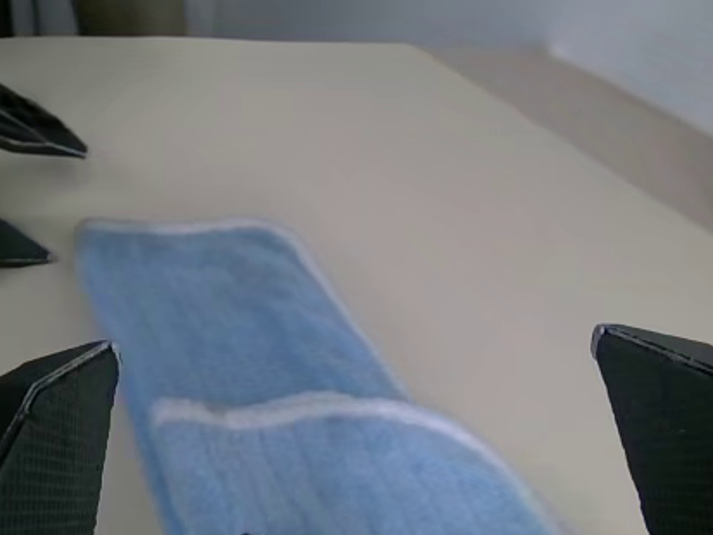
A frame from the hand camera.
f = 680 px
Report the depth value at the spot at (21,485). (in cm) A rough figure will do.
6 centimetres.
i need the depth for the spot at (85,496)
(in cm) A rough figure will do.
8 centimetres.
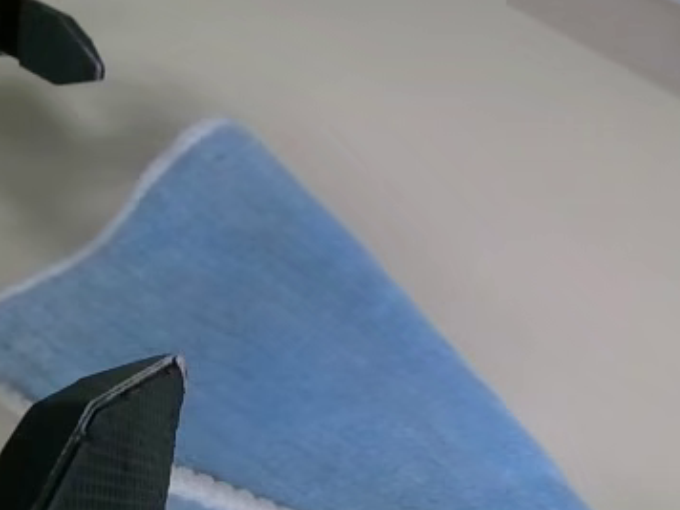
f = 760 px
Report the depth value at the spot at (287,180). (in cm) A rough figure will do.
39 centimetres.
i need the depth for the spot at (467,340)
(in cm) A rough figure will do.
31 centimetres.
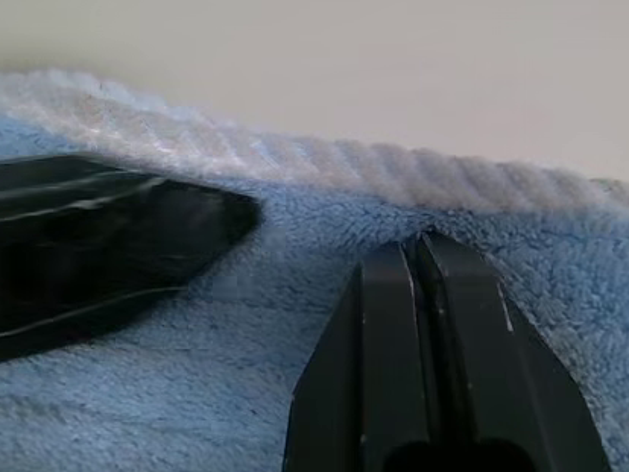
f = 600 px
Report the depth value at the spot at (617,377). (in cm) A rough figure will do.
8 centimetres.
i need the depth for the spot at (249,456)
(in cm) A rough figure will do.
9 centimetres.
